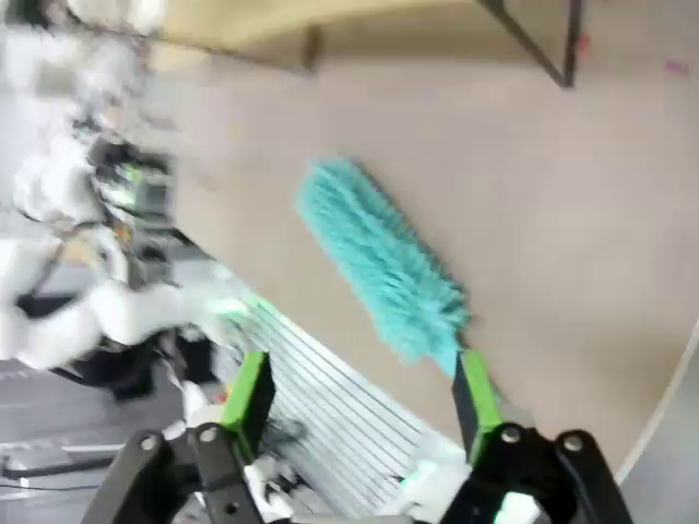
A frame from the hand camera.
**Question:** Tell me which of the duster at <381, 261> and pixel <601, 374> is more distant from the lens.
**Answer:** the duster at <381, 261>

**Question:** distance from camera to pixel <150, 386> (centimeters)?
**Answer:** about 277.4 cm

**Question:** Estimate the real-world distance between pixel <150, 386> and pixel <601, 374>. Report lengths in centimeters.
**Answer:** about 318.3 cm

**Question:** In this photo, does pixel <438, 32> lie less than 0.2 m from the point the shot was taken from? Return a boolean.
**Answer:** false

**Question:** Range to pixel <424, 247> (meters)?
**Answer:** about 0.443 m

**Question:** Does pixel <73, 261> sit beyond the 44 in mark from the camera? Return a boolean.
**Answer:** true

